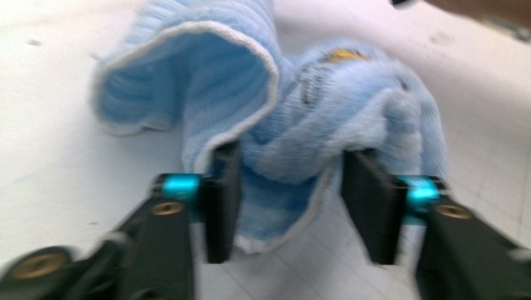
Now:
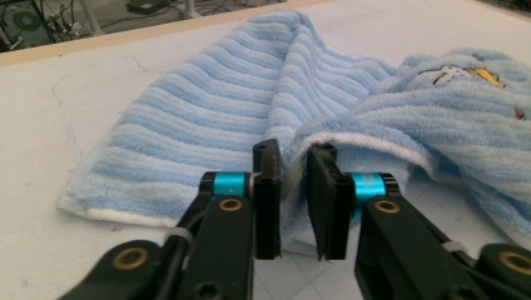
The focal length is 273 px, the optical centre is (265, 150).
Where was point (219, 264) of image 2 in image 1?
on the gripper
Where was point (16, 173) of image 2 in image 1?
out of view
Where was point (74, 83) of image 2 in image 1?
out of view
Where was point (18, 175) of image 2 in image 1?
out of view
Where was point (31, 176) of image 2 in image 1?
out of view
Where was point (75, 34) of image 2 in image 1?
out of view
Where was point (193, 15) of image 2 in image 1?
out of view
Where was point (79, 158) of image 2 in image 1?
out of view
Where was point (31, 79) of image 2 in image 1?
out of view
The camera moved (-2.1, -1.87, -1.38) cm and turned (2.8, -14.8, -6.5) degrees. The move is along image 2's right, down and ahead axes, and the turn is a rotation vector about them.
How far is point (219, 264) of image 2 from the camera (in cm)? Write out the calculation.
Same point in image 1: it moves with the camera, so can't triangulate
Estimated depth: about 5.1 cm
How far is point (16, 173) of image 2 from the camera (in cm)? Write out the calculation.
Same point in image 1: out of view, so can't triangulate
Estimated depth: about 16.6 cm
